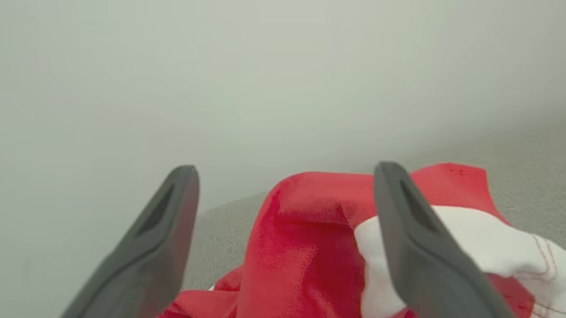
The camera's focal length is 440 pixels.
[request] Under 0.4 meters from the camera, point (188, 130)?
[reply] No
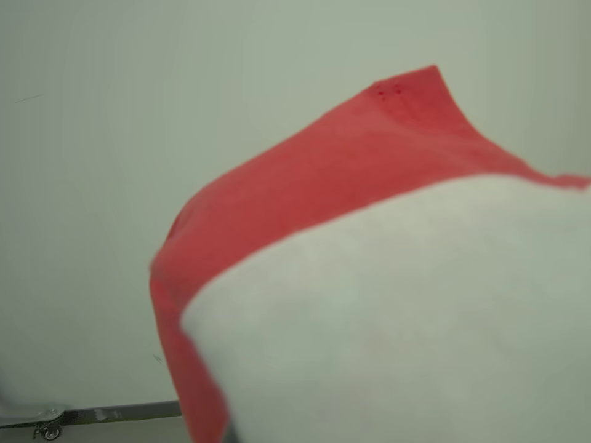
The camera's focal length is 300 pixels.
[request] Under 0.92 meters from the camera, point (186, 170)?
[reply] Yes
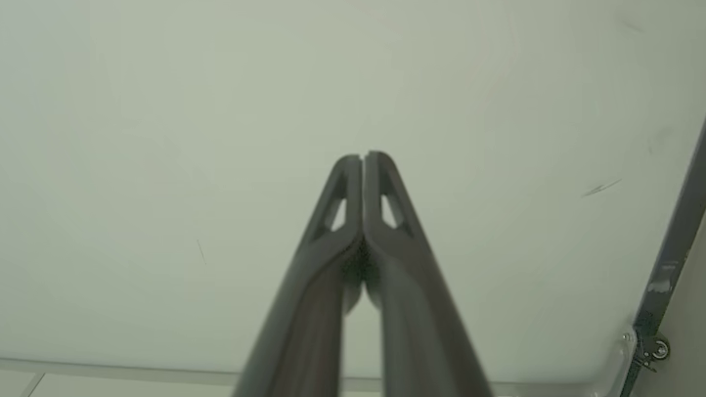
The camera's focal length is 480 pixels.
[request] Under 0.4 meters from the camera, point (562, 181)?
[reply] No
